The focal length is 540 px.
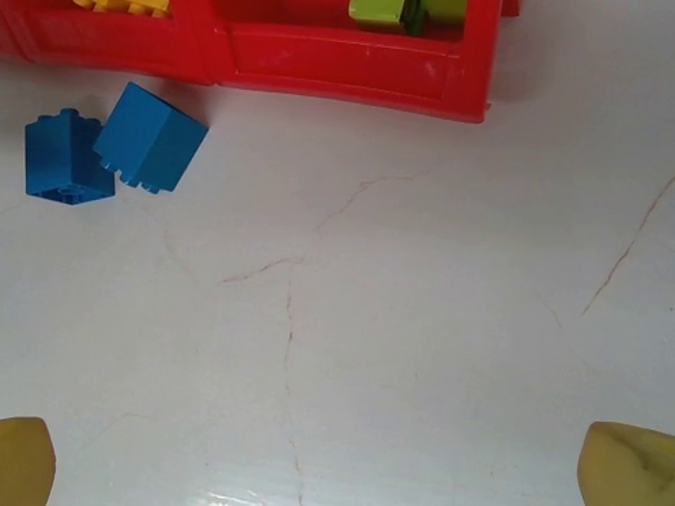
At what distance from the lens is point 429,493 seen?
21.8 centimetres

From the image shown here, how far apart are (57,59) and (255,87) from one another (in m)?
0.117

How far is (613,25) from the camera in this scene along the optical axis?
0.701 ft

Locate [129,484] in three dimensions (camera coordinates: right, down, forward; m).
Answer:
(-0.106, 0.119, 0.266)

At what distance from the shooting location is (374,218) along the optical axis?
237mm

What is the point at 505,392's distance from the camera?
21.3 centimetres

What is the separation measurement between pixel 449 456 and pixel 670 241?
0.382ft

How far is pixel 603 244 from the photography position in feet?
0.679

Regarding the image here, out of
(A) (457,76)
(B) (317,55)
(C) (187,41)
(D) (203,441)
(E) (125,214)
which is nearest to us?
(A) (457,76)

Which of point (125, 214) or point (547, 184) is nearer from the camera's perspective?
point (547, 184)

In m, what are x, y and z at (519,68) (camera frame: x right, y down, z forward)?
(0.075, -0.076, 0.224)

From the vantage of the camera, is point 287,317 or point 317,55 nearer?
point 317,55

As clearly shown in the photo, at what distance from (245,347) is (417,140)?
0.123 meters

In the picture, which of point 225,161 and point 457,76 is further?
point 225,161

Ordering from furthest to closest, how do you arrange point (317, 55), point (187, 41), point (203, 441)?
point (203, 441) > point (187, 41) > point (317, 55)

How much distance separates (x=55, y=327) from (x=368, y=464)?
0.624 feet

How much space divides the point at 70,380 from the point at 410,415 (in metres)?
0.188

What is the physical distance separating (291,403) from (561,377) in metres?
0.113

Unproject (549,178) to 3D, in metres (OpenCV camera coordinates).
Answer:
(0.083, -0.029, 0.216)

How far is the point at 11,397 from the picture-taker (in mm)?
299

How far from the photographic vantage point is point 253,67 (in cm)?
22.8

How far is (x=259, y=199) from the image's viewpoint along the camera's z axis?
10.13 inches

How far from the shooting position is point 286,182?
25.3 cm
